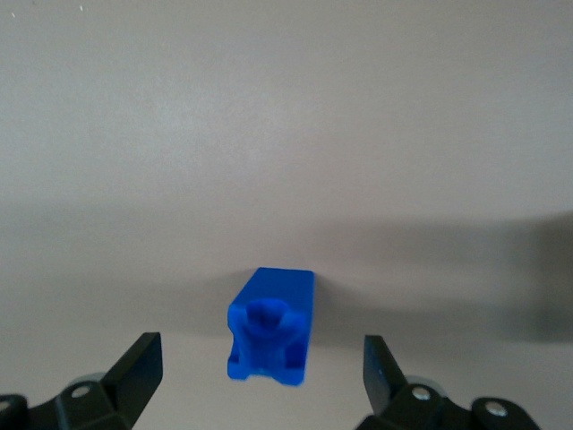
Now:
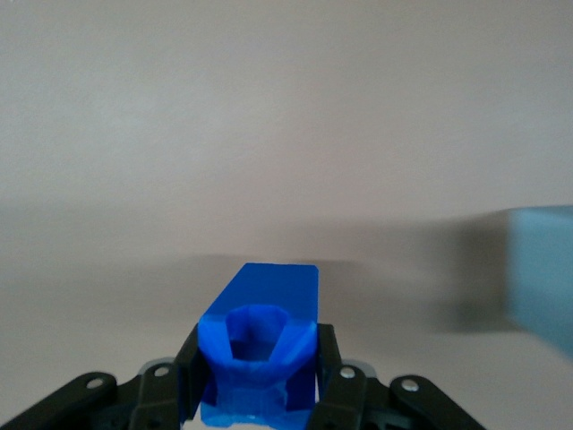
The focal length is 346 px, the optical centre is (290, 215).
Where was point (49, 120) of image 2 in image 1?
[112, 127]
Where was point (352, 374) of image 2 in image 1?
on the gripper
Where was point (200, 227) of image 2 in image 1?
[255, 228]
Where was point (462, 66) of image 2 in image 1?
[529, 56]
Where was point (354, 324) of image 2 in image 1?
[411, 327]
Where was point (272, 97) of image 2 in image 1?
[327, 97]
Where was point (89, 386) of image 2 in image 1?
on the gripper
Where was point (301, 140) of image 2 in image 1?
[356, 139]
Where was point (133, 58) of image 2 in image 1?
[190, 64]
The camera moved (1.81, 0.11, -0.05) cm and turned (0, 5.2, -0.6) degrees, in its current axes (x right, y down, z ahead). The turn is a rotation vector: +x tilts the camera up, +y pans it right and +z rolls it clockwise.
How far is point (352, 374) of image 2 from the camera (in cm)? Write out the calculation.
Same point in image 1: it moves with the camera, so can't triangulate
Estimated depth ≈ 10.5 cm
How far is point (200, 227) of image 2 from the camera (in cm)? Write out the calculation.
Same point in image 1: (255, 228)
Lens distortion: small
Without the rotation = (255, 228) rotated by (0, -5.2, 0.6) degrees = (223, 228)
Disparity in x = 223 − 200 = 23 px
Pixels from centre = 223 − 290 = -67 px
Depth = (focal length × move right − pixels from centre × move ahead) / disparity = (346 × 1.81 − (-67) × (-0.05)) / 23 = (626.26 − 3.35) / 23 = 622.91 / 23 = 27.1 cm
